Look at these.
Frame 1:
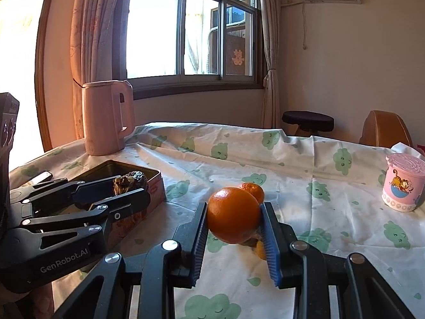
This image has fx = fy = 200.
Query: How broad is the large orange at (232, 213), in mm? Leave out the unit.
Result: 31
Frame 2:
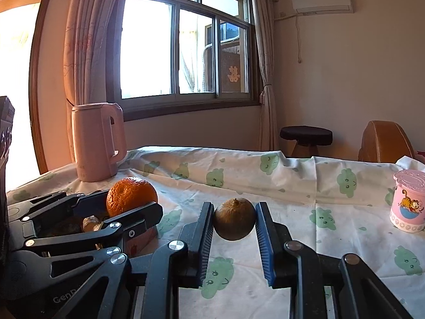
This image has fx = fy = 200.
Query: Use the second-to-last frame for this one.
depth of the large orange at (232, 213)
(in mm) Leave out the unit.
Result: 104
